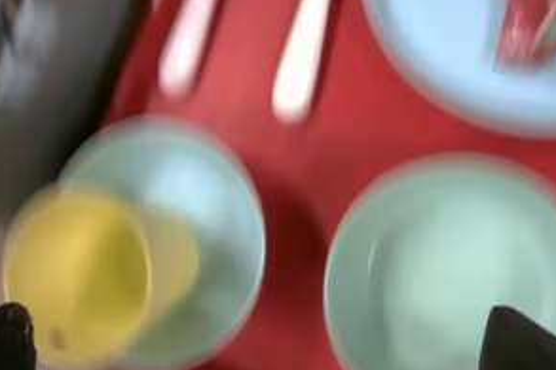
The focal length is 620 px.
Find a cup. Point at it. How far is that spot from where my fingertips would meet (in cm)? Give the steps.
Where the fingertips would meet: pixel (254, 333), depth ≈ 9.5 cm
Cup: pixel (99, 253), depth ≈ 28.8 cm
Ahead = object depth - fingertip depth = 28.8 - 9.5 = 19.3 cm
Right of the fingertips ≈ -7.3 cm
Down from the fingertips ≈ 3.3 cm
Straight-line distance = √(ahead² + right² + down²) = √(19.3² + (-7.3)² + 3.3²) = 20.9 cm
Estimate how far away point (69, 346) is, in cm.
27.9
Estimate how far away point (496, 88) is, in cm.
31.6
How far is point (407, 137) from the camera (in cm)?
32.8
